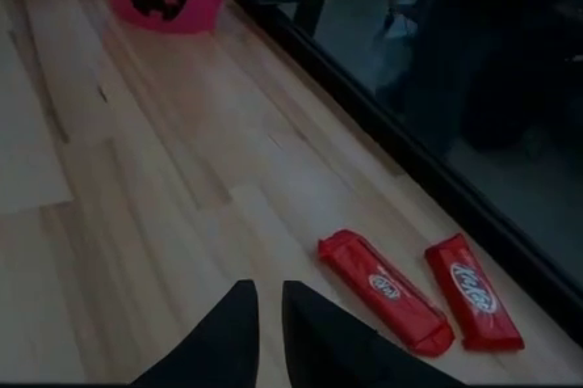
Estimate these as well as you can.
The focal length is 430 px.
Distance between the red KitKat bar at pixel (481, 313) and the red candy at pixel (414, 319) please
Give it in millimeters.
46 millimeters
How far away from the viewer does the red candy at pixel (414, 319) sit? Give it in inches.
9.4 inches
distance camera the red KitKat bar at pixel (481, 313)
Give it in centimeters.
24.9 centimeters
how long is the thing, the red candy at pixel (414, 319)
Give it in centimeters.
9.1 centimeters
